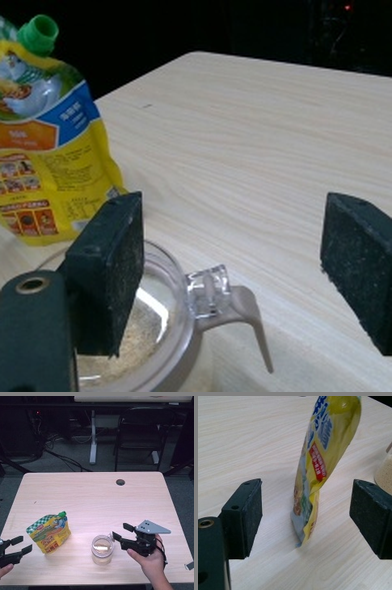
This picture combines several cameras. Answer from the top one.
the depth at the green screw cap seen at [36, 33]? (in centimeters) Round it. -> 23cm
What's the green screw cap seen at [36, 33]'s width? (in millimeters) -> 25mm
